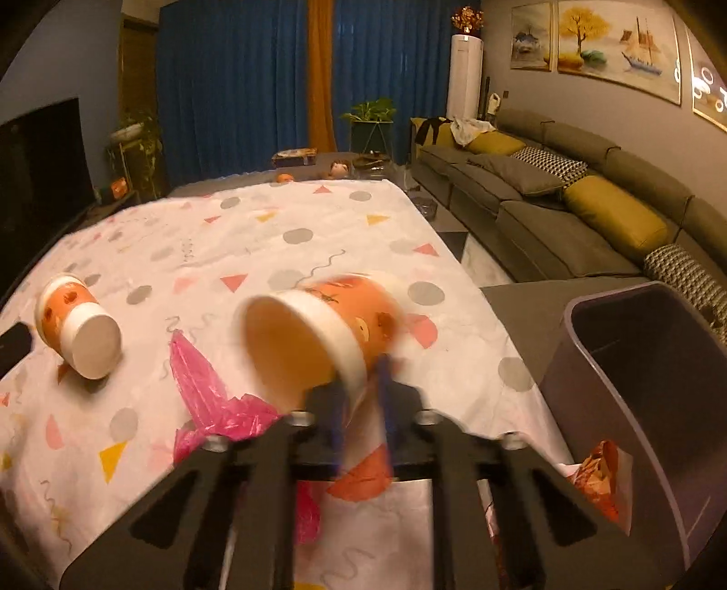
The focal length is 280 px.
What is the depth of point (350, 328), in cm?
10.8
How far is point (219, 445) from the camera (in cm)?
6.4
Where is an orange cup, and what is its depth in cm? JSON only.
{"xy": [311, 332], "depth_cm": 9.9}
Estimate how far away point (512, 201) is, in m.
1.212
